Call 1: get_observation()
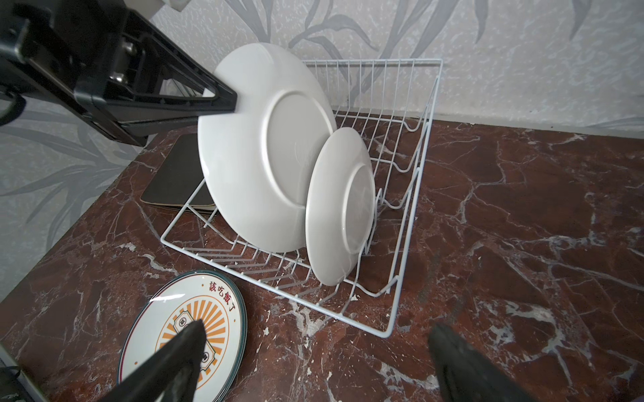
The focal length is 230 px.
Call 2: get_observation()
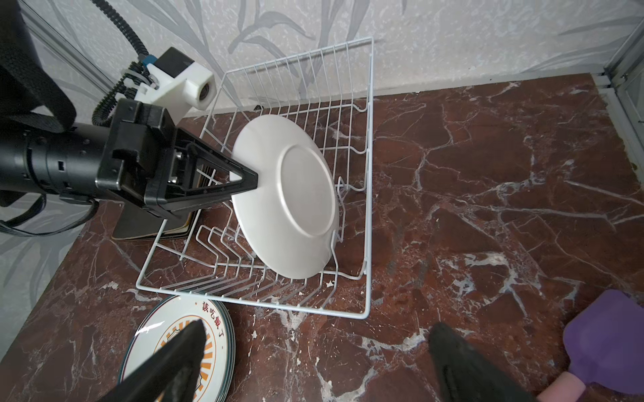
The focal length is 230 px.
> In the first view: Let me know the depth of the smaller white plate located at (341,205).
The smaller white plate located at (341,205) has a depth from the camera of 0.248 meters.
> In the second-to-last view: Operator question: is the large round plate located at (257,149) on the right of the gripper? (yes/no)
No
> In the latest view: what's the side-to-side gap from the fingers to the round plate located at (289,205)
Taken left-right from the claw, the round plate located at (289,205) is located 0.026 meters left.
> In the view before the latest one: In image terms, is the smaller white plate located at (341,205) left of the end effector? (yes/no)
No
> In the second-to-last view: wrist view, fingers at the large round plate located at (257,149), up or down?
In the wrist camera frame, the gripper points at the large round plate located at (257,149) by going up.
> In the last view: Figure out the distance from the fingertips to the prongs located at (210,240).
The distance from the fingertips to the prongs located at (210,240) is 0.435 meters.
